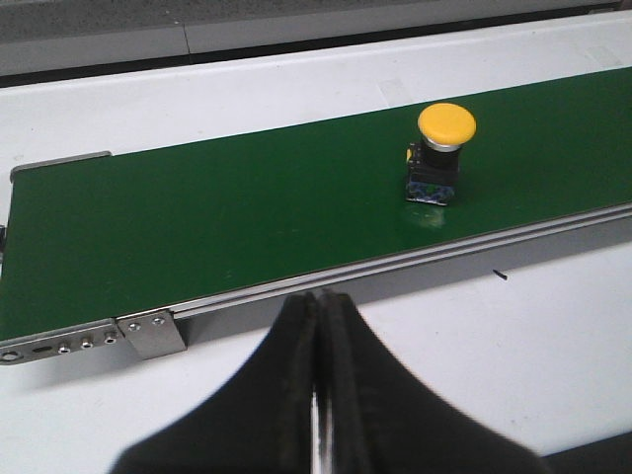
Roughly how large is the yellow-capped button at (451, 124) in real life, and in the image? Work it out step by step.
Physical size ≈ 3.7 cm
Edges: (419, 124), (475, 124)
Size in the image = 475 − 419 = 56 px
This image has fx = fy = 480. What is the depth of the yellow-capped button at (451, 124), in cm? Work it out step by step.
Depth = focal length × physical size / size in the image = 480 × 3.7 / 56 = 31.7 cm
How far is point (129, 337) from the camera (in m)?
0.34
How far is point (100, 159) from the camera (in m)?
0.40
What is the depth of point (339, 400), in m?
0.07
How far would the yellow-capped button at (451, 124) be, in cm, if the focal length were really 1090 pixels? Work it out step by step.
Depth = focal length × physical size / size in the image = 1090 × 3.7 / 56 = 72.0 cm
